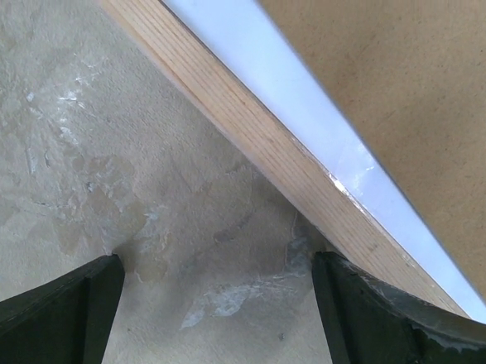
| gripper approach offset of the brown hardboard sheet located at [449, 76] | 3.7 centimeters. |
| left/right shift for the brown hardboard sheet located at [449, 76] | Right 8.4 centimeters. |
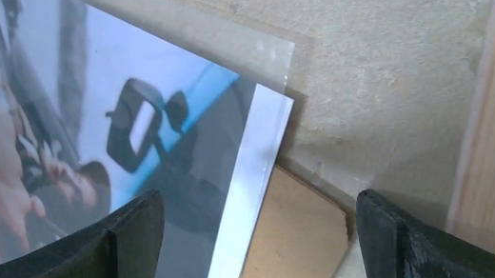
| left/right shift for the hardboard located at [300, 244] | Right 1.6 centimeters. |
